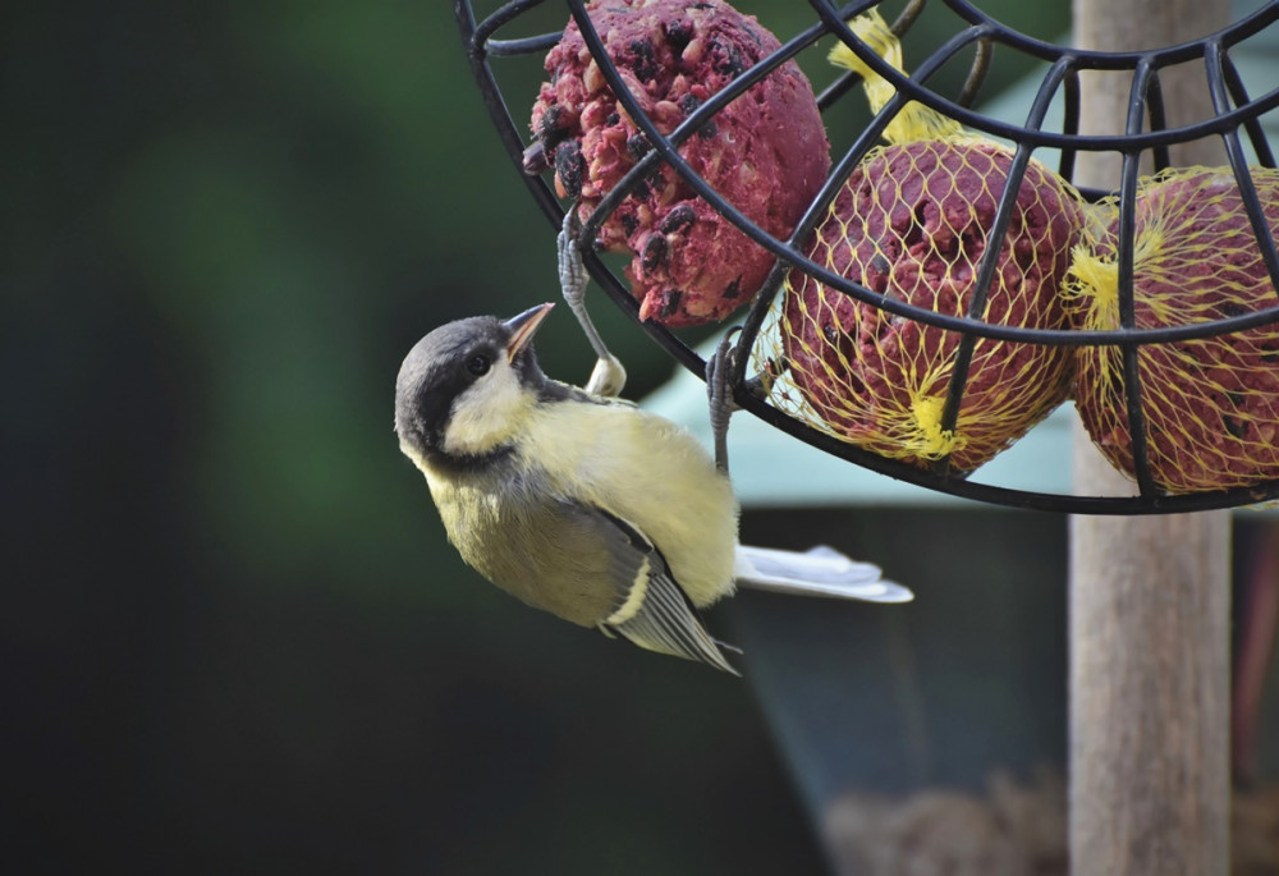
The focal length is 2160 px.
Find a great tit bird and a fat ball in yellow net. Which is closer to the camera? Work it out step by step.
Great tit bird: pixel (587, 496), depth ≈ 52.7 cm
Fat ball in yellow net: pixel (938, 271), depth ≈ 41.0 cm
Depths: 41.0 < 52.7
Closer to the camera: fat ball in yellow net
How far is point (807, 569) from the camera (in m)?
0.557
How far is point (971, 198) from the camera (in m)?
0.413
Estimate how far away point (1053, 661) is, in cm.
58.5
